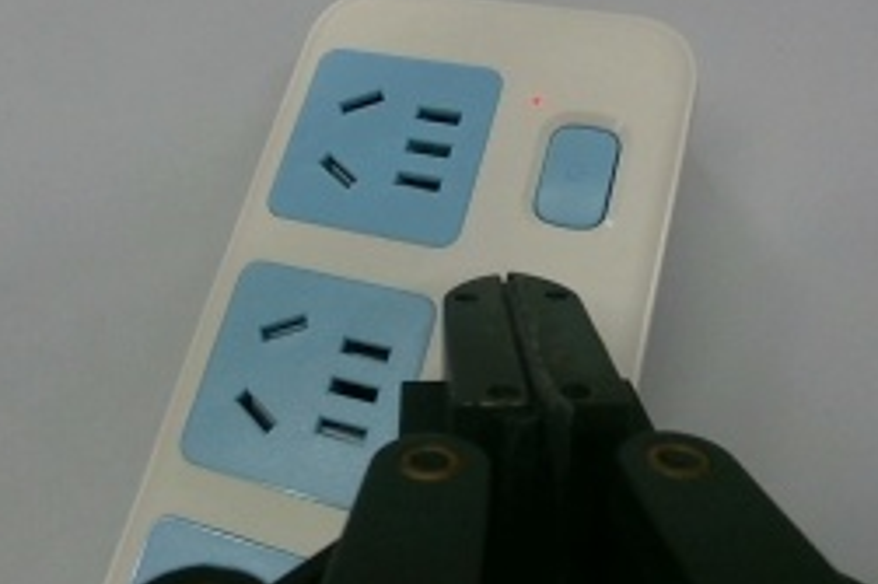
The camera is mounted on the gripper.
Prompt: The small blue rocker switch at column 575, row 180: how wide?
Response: About 1.1 centimetres

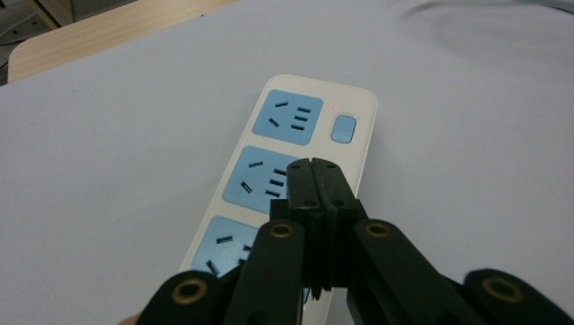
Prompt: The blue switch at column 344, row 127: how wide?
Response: About 1.2 centimetres

